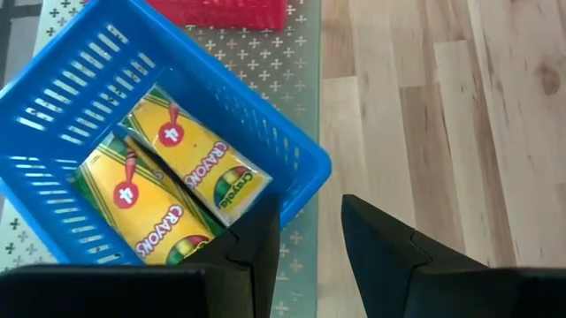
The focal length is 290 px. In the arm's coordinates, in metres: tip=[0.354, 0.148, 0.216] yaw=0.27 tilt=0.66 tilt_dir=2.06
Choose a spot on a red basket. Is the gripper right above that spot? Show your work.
Red basket: pixel (256, 14)
Spot straight below the gripper: (328, 233)
Offset right in the image ≈ -0.067 m
Offset up in the image ≈ 0.241 m
Image right, in the arm's axes = (cos(yaw), sin(yaw)) = (cos(0.27), sin(0.27)) = (0.964, 0.267)
Image up, in the arm's axes = (-sin(yaw), cos(yaw)) = (-0.267, 0.964)
Move = offset right × image right + offset up × image up = -0.067 × (0.964, 0.267) + 0.241 × (-0.267, 0.964) = (-0.129, 0.214) m
Target = tip + move = (0.354, 0.148) + (-0.129, 0.214) = (0.225, 0.362) m
Distance to move = √((-0.129)² + 0.214²) = 0.250 m
Lined up (within 0.02 m)? 0.250 ≥ 0.02, so no
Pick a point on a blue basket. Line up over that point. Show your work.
Blue basket: pixel (120, 49)
Spot straight below the gripper: (328, 233)
Offset right in the image ≈ -0.180 m
Offset up in the image ≈ 0.163 m
Image right, in the arm's axes = (cos(yaw), sin(yaw)) = (cos(0.27), sin(0.27)) = (0.964, 0.267)
Image up, in the arm's axes = (-sin(yaw), cos(yaw)) = (-0.267, 0.964)
Move = offset right × image right + offset up × image up = -0.180 × (0.964, 0.267) + 0.163 × (-0.267, 0.964) = (-0.217, 0.109) m
Target = tip + move = (0.354, 0.148) + (-0.217, 0.109) = (0.137, 0.257) m
Distance to move = √((-0.217)² + 0.109²) = 0.243 m
Lined up before moving (within 0.02 m)? 0.243 ≥ 0.02, so no
